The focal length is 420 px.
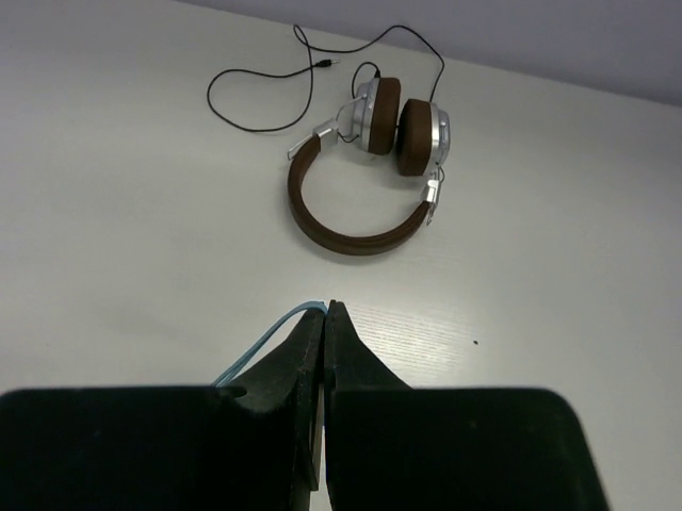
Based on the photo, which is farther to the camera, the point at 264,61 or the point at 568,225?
the point at 264,61

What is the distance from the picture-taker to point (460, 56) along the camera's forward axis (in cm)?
57.0

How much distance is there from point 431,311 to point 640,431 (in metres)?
0.224

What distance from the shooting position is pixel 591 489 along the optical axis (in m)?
0.029

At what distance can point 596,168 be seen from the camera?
0.516 m

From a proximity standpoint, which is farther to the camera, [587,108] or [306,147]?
[587,108]

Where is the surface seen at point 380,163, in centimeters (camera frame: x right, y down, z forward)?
(4.3, -10.8, 48.0)

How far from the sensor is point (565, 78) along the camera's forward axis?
0.575 metres

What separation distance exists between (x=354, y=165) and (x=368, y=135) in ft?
0.135

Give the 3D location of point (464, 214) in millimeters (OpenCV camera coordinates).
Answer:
(134, -49, 466)

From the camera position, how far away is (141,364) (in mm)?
365

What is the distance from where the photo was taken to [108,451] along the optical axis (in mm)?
31

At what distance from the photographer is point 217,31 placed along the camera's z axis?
535mm

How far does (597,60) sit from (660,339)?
0.362 m

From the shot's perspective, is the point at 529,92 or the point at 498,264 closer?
the point at 498,264

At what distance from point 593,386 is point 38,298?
20.70 inches

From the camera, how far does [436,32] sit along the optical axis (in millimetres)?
544

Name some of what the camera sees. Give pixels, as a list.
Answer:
- thin black cable (256, 91)
- thin light blue cable (256, 349)
